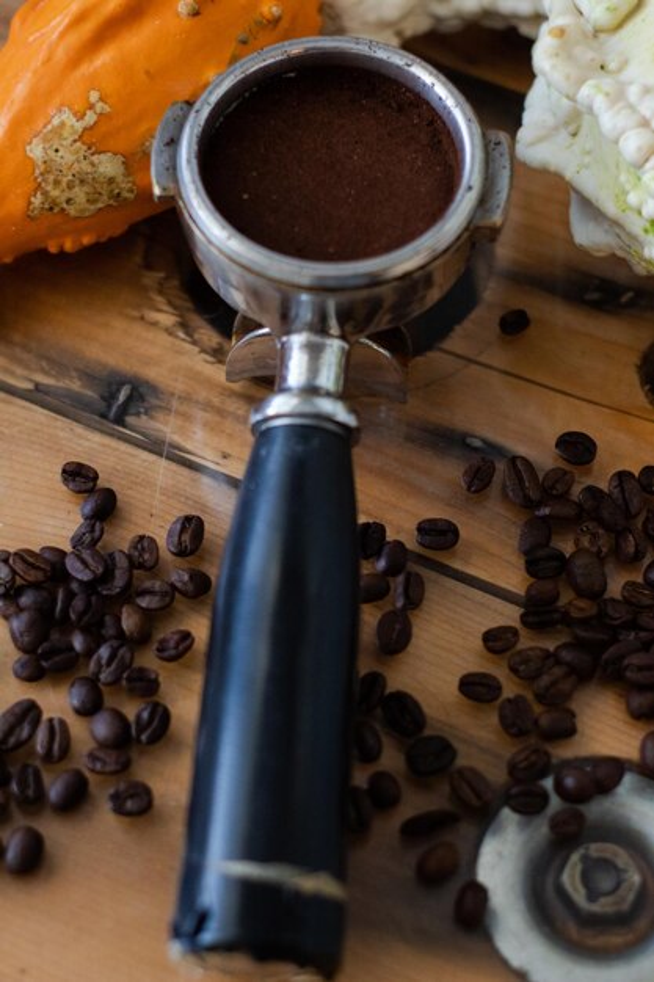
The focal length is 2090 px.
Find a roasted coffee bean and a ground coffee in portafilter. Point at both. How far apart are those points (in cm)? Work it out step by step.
Roasted coffee bean: at (428, 822), depth ≈ 43.1 cm
Ground coffee in portafilter: at (330, 163), depth ≈ 45.0 cm
Difference in the image plane ≈ 14.0 cm
Depth difference = 45.0 - 43.1 = 1.9 cm
Total distance = √(difference in the image plane² + depth difference²) = √(14.0² + 1.9²) = 14.1 cm
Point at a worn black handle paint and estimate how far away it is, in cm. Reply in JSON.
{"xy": [276, 714], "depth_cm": 39.3}
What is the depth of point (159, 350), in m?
0.49
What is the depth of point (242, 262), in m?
0.43
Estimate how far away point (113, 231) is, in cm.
49.8
